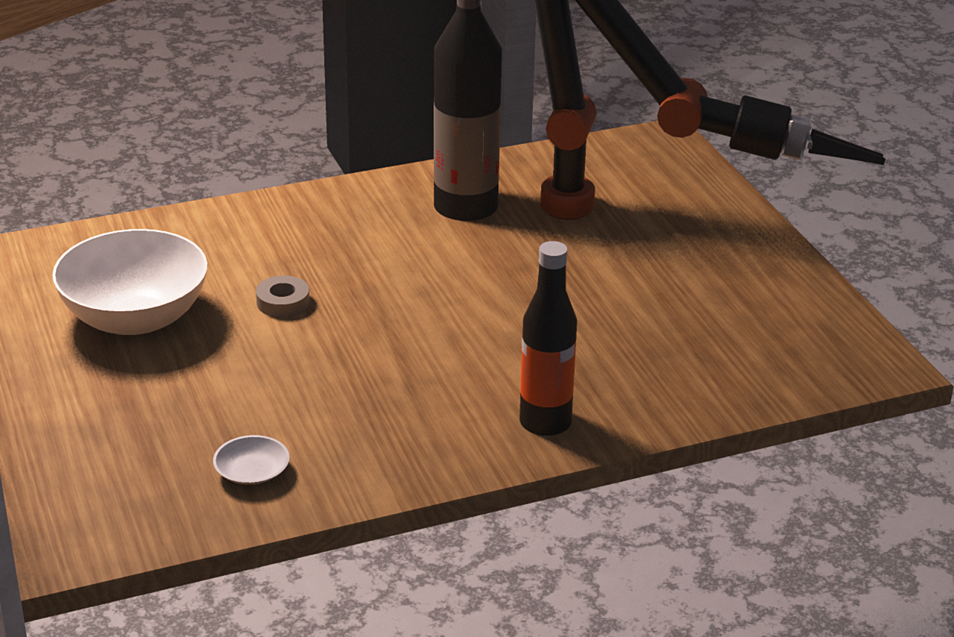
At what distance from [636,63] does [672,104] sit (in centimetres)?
6.9

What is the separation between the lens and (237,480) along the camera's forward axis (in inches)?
78.87

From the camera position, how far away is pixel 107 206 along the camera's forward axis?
4.320 meters

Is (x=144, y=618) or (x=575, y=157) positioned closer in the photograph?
(x=575, y=157)

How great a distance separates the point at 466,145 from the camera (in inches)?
95.68

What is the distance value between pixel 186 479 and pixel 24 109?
289.9 centimetres

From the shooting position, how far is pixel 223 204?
2.521m

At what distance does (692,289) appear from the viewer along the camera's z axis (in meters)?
2.363

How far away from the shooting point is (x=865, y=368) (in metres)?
2.226

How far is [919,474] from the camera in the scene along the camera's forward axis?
11.622 feet

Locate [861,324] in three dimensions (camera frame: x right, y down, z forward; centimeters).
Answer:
(47.7, 0.7, 230.4)

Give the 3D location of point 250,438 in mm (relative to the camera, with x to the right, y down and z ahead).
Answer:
(-253, 133, 2067)

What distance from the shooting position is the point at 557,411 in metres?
2.090

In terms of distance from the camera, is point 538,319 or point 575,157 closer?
point 538,319

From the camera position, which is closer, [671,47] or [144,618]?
[144,618]

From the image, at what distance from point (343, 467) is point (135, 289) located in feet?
1.456

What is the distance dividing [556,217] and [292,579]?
1062mm
